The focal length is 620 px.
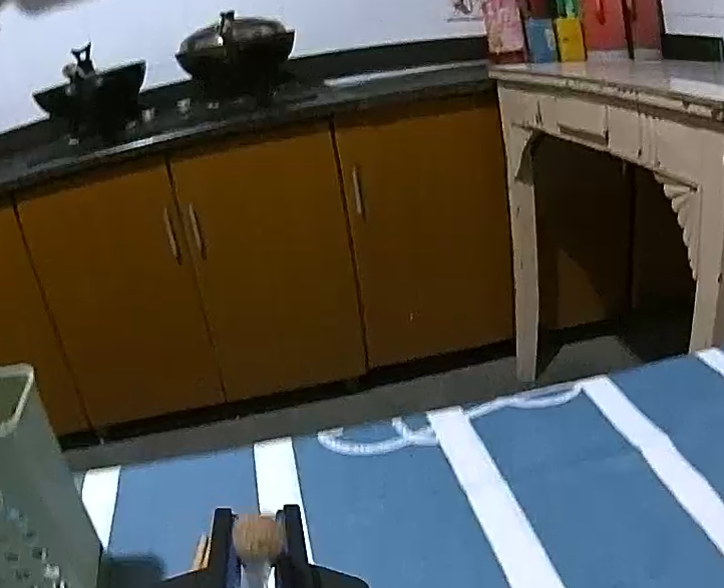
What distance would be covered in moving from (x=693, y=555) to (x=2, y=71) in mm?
2045

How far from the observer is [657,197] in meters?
1.611

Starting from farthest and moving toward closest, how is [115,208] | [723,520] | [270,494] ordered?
1. [115,208]
2. [270,494]
3. [723,520]

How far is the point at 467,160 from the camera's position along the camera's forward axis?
4.811ft

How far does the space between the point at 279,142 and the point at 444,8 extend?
2.951 feet

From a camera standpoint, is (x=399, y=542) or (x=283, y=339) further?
(x=283, y=339)

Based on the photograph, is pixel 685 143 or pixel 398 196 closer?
pixel 685 143

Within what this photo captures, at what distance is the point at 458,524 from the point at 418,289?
1.237m

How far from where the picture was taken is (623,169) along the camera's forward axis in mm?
1561

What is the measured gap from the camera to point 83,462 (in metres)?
1.480

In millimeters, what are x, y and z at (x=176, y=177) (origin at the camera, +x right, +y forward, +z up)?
(-407, 1338, 269)

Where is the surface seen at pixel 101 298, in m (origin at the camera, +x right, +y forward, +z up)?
(-0.622, 1.401, -0.001)

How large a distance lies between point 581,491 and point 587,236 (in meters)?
1.367

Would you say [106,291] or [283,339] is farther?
[283,339]

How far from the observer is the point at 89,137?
1466mm

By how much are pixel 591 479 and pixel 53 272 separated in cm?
132.3

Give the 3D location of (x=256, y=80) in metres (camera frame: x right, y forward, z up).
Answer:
(-0.257, 1.536, 0.562)

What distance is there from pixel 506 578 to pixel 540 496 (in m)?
0.073

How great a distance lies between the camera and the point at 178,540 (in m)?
0.355

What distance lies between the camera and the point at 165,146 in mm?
1307

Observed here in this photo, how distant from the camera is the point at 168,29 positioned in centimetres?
170.9

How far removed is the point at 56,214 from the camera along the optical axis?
129.9 cm

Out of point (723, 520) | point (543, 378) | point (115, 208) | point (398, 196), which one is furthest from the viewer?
point (543, 378)
